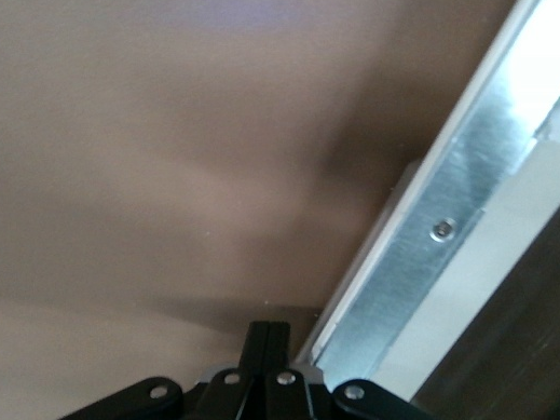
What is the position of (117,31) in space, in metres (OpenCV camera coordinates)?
(-0.050, -0.055, 0.128)

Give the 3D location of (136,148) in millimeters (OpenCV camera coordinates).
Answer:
(-49, -21, 145)

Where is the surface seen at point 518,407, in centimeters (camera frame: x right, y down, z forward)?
(12.0, 9.9, 20.5)

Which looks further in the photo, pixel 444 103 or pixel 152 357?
pixel 152 357

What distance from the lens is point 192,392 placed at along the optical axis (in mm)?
111

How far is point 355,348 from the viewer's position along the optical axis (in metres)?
0.135

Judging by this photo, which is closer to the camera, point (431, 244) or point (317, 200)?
point (431, 244)

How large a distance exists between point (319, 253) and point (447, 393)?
10.3 cm

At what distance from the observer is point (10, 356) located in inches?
7.25

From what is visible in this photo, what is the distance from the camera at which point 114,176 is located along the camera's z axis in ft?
0.489

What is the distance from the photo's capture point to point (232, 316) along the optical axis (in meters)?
0.177

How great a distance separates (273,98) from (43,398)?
17.1 cm

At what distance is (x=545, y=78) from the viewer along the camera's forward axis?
0.097 m

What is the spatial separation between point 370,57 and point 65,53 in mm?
96

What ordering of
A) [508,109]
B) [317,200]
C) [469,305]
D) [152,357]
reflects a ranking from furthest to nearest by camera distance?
[152,357], [317,200], [469,305], [508,109]

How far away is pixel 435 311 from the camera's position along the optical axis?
129 mm

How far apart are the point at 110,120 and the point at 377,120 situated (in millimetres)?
90

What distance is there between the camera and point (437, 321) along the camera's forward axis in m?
0.131

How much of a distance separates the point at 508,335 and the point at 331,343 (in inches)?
3.95

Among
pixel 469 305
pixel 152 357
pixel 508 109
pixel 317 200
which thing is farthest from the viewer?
pixel 152 357

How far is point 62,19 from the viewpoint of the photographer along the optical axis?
126 millimetres

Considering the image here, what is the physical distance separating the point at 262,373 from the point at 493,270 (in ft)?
0.245

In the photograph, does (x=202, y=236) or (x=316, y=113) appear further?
(x=202, y=236)
